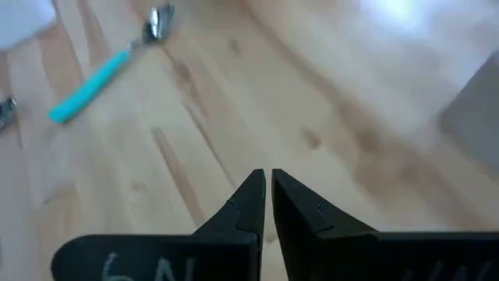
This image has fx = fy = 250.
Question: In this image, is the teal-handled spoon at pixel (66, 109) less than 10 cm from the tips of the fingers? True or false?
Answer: false

